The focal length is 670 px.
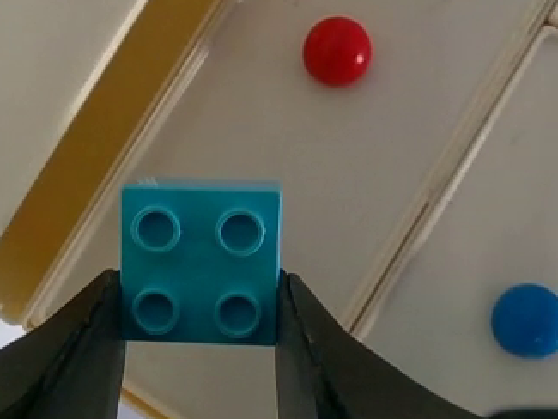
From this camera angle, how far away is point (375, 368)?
92 mm

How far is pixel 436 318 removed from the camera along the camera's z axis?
0.186 m

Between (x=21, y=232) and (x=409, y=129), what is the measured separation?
0.116 m

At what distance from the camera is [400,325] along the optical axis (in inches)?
7.32

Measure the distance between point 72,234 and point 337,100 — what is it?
8.5cm

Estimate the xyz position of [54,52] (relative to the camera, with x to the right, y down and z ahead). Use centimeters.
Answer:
(-5.1, -3.6, 15.0)

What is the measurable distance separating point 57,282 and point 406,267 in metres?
0.099

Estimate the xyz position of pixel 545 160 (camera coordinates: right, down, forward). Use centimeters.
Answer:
(7.2, -1.3, 18.9)

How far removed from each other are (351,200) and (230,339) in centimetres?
6.8

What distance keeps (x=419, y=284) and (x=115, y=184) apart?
0.090 meters

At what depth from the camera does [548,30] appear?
0.192 metres

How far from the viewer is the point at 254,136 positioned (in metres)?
0.193

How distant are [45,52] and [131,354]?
0.287 ft

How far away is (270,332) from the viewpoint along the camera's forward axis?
136mm

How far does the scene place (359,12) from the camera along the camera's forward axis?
0.195 metres

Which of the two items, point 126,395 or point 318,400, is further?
point 126,395

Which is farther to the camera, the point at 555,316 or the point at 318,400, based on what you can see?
the point at 555,316

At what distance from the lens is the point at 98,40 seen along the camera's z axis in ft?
0.490

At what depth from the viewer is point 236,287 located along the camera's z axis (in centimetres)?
13.3

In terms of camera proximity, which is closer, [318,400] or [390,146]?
[318,400]

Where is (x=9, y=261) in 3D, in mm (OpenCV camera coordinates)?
(-79, 15, 191)
